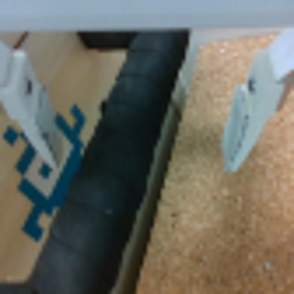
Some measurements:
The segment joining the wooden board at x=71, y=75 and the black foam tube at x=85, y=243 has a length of 14.3 cm.
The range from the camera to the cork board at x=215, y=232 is 29.1 cm.
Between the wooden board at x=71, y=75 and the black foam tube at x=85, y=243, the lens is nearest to the black foam tube.
